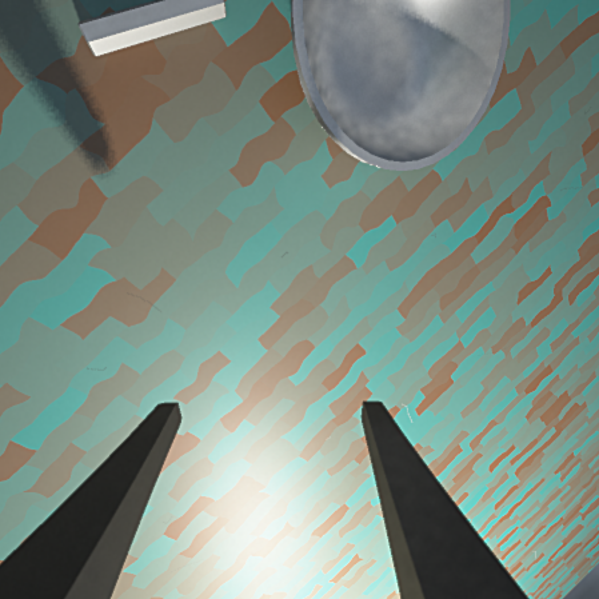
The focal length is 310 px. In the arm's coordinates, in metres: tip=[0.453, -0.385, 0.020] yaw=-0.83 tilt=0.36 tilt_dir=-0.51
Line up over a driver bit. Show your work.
Driver bit: pixel (147, 23)
Going straight down, the gripper lands at: (242, 346)
Gap right in the image: about -0.022 m
Gap up in the image: about 0.117 m
Image right, in the arm's axes = (cos(yaw), sin(yaw)) = (cos(-0.83), sin(-0.83)) = (0.675, -0.738)
Image up, in the arm's axes = (-sin(yaw), cos(yaw)) = (0.738, 0.675)
Move = gap right * image right + gap up * image up = -0.022 * (0.675, -0.738) + 0.117 * (0.738, 0.675) = (0.071, 0.095) m
Goal = tip + move = (0.453, -0.385) + (0.071, 0.095) = (0.524, -0.290) m
Distance to move = sqrt(0.071^2 + 0.095^2) = 0.119 m
Lined up already (within 0.02 m)? 0.119 >= 0.02, so no
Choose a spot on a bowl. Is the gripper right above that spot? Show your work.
Bowl: pixel (399, 72)
Going straight down, the gripper lands at: (242, 346)
Gap right in the image: about 0.073 m
Gap up in the image: about 0.114 m
Image right, in the arm's axes = (cos(yaw), sin(yaw)) = (cos(-0.83), sin(-0.83)) = (0.675, -0.738)
Image up, in the arm's axes = (-sin(yaw), cos(yaw)) = (0.738, 0.675)
Move = gap right * image right + gap up * image up = 0.073 * (0.675, -0.738) + 0.114 * (0.738, 0.675) = (0.133, 0.023) m
Goal = tip + move = (0.453, -0.385) + (0.133, 0.023) = (0.586, -0.362) m
Distance to move = sqrt(0.133^2 + 0.023^2) = 0.135 m
Lined up (within 0.02 m)? 0.135 >= 0.02, so no
